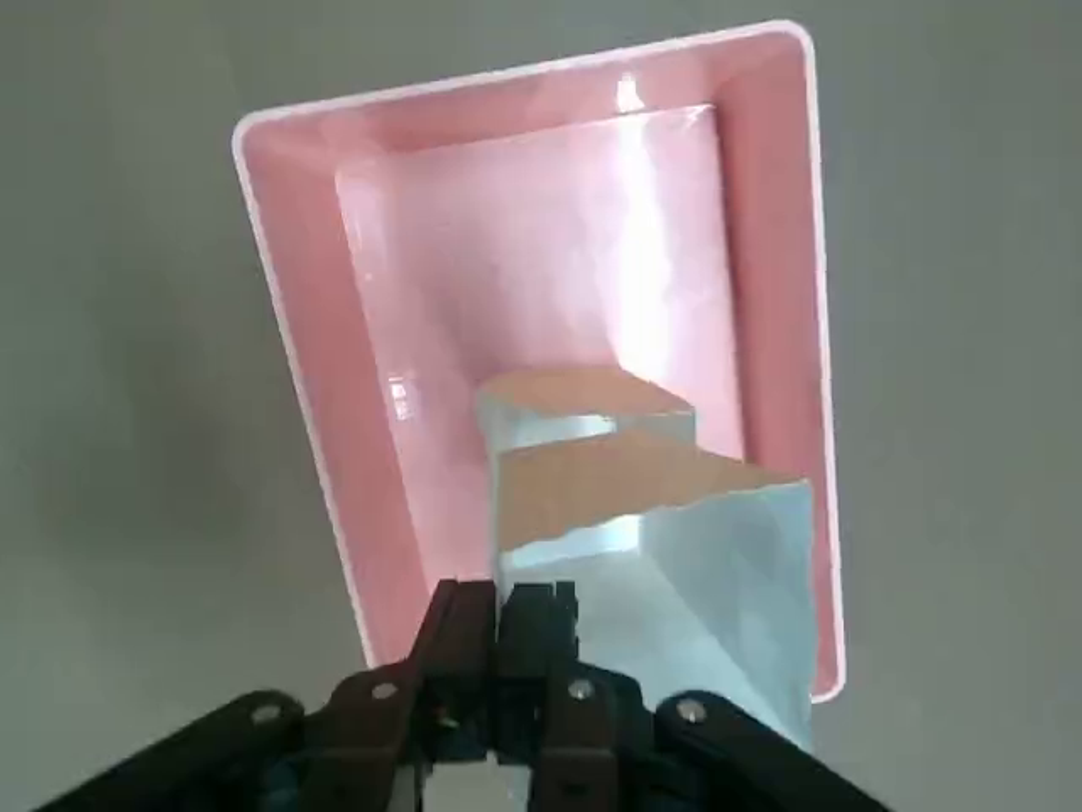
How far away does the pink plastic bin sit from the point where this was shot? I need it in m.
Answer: The camera is 0.370 meters from the pink plastic bin.
